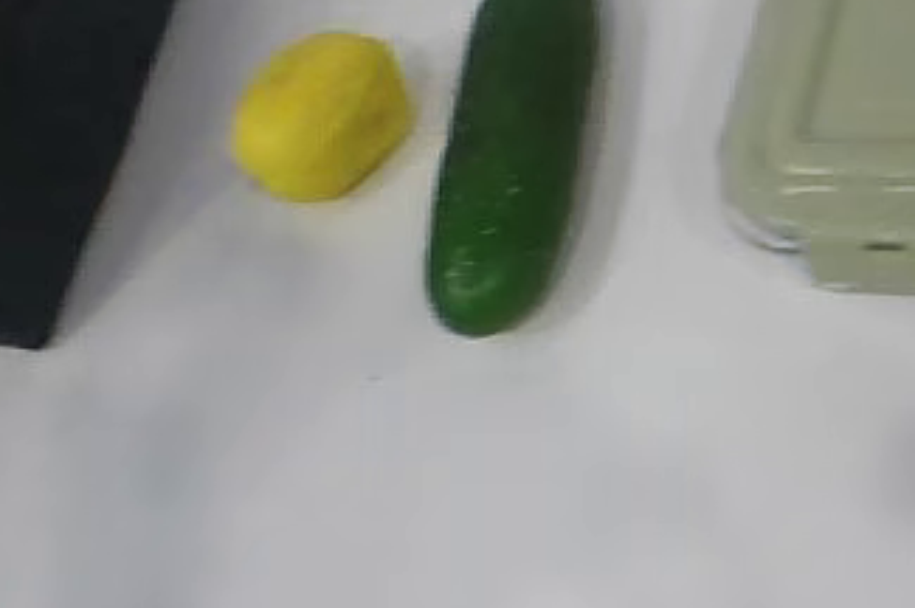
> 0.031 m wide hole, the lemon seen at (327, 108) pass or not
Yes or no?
No.
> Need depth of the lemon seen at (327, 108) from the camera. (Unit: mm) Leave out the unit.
478
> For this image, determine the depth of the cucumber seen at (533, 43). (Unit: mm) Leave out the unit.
452
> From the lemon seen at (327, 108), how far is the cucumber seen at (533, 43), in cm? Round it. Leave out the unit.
8
